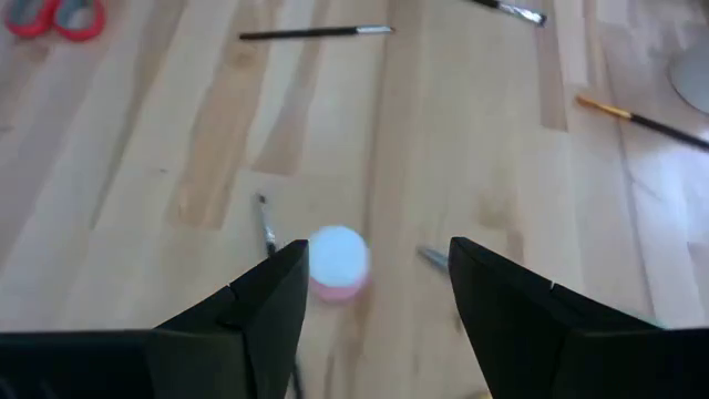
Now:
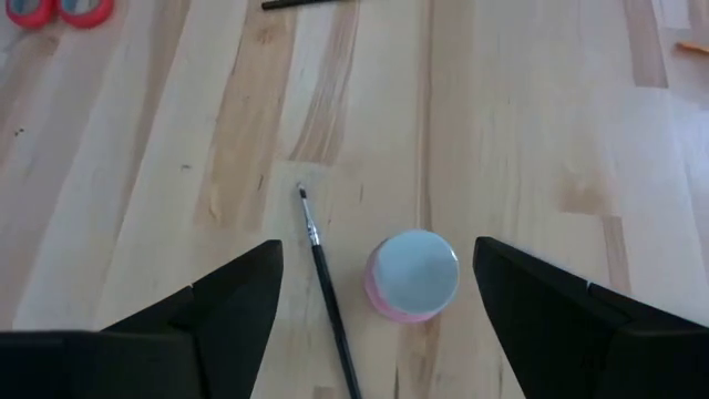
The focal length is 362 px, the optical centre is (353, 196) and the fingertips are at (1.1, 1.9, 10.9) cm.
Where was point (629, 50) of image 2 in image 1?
[541, 99]
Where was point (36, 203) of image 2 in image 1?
[18, 195]
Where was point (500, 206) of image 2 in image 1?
[428, 219]
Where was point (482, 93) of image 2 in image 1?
[421, 124]
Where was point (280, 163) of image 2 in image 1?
[244, 172]
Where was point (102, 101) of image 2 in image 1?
[87, 107]
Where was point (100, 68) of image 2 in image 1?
[87, 78]
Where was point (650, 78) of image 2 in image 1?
[555, 123]
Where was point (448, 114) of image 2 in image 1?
[391, 140]
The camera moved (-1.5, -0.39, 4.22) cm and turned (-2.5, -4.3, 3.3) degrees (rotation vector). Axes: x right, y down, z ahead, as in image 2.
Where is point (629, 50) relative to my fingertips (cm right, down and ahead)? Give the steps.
Same point in image 1: (541, 99)
Lens distortion: small
Without the rotation = (541, 99) rotated by (2.5, 4.3, -3.3) degrees = (573, 65)
Parallax in x = 573 − 629 = -56 px
Pixels from centre = 573 − 353 = 220 px
Depth = (focal length × move right − pixels from centre × move ahead) / parallax = (362 × (-1.5) − 220 × 4.22) / (-56) = (-543 − 928.4) / (-56) = -1471.4 / (-56) = 26.3 cm
Right of the camera ≈ 20.5 cm
Down from the camera ≈ -10.7 cm
From the fingertips = (right, down, depth) − fingertips = (20.5, -10.7, 26.3) − (1.1, 1.9, 10.9) = (19.4, -12.6, 15.4) cm
If I closed now, would that point be between the fingertips? no
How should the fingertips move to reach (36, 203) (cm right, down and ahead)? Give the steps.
Same point in image 1: (18, 195)
Lens distortion: small
Without the rotation = (18, 195) rotated by (2.5, 4.3, -3.3) degrees = (65, 197)
Parallax in x = 65 − 36 = 29 px
Pixels from centre = 65 − 353 = -288 px
Depth = (focal length × move right − pixels from centre × move ahead) / parallax = (362 × (-1.5) − (-288) × 4.22) / 29 = (-543 − (-1215.36)) / 29 = 672.36 / 29 = 23.2 cm
Right of the camera ≈ -20.7 cm
Down from the camera ≈ 0.5 cm
From the fingertips = (right, down, depth) − fingertips = (-20.7, 0.5, 23.2) − (1.1, 1.9, 10.9) = (-21.8, -1.4, 12.3) cm
If I closed now, would that point be between the fingertips? no
